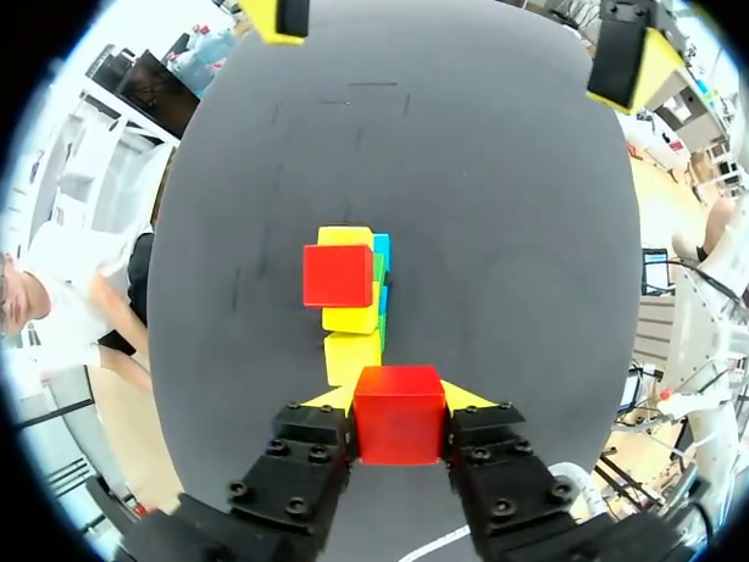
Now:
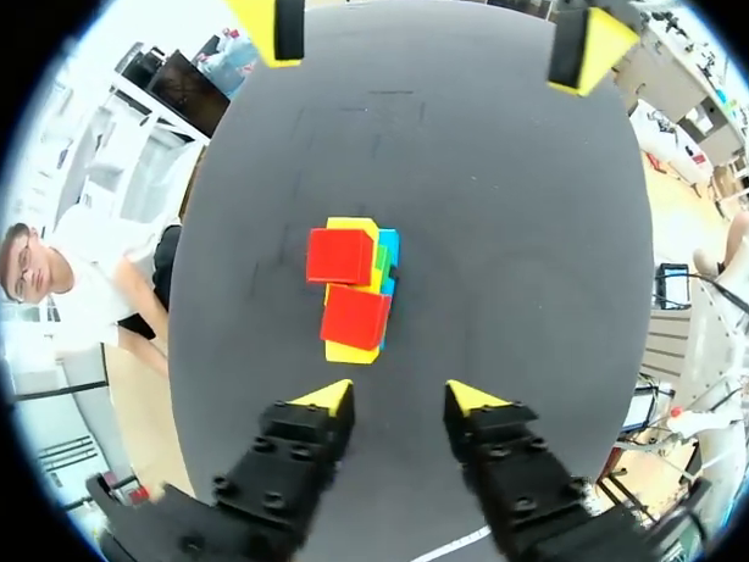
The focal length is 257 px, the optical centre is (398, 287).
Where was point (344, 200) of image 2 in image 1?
[329, 199]
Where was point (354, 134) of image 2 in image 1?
[335, 129]
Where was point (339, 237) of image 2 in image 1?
[338, 254]
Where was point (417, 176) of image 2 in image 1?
[405, 172]
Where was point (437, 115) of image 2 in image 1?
[423, 107]
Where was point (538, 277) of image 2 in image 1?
[529, 273]
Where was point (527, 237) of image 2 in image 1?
[518, 233]
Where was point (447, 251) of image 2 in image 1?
[438, 251]
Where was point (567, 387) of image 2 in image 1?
[559, 378]
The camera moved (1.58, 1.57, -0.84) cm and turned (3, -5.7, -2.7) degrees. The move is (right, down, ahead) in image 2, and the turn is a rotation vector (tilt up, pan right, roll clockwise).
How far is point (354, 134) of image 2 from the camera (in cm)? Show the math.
In image 1: (335, 129)
Lens distortion: too large to triangulate
Depth ≈ 26.3 cm
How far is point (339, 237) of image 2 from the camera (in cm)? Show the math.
In image 1: (338, 254)
Lens distortion: small
With the camera's turn undone = (338, 254) rotated by (-3, 5.7, 2.7) degrees = (366, 266)
Disparity in y = 266 − 237 = 29 px
Pixels from centre = 266 − 287 = -21 px
Depth = (focal length × move down − pixels from centre × move ahead) ÷ disparity = (257 × 1.57 − (-21) × (-0.84)) ÷ 29 = (403.49 − 17.64) ÷ 29 = 385.85 ÷ 29 = 13.3 cm
